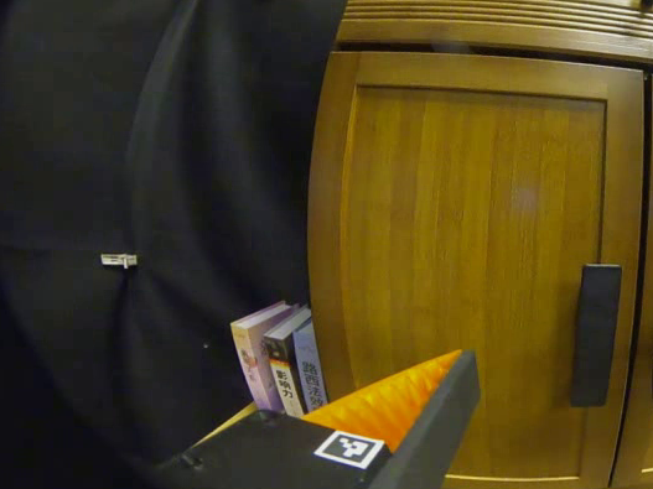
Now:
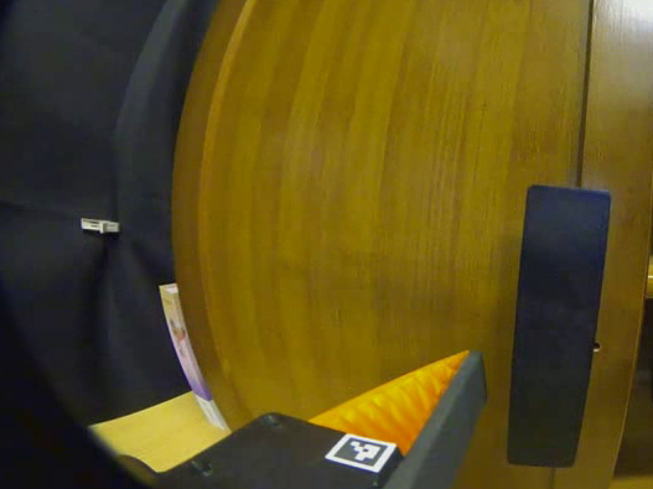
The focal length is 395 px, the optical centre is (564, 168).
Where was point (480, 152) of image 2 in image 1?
[545, 241]
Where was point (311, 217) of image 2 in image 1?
[438, 281]
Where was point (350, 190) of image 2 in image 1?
[466, 264]
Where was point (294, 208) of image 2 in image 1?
[424, 277]
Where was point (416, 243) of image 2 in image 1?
[511, 291]
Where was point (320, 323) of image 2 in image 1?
[444, 344]
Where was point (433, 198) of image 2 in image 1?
[519, 267]
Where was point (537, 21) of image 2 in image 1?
[573, 159]
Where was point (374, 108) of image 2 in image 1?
[477, 215]
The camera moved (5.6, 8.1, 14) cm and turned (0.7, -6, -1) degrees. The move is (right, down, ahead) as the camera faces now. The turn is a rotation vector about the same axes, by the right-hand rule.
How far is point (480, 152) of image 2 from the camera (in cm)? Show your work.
Same point in image 1: (545, 241)
Lens distortion: too large to triangulate
Depth ~ 18.0 cm
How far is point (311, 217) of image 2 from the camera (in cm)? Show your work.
Same point in image 1: (438, 281)
Lens distortion: too large to triangulate
Depth ~ 17.2 cm
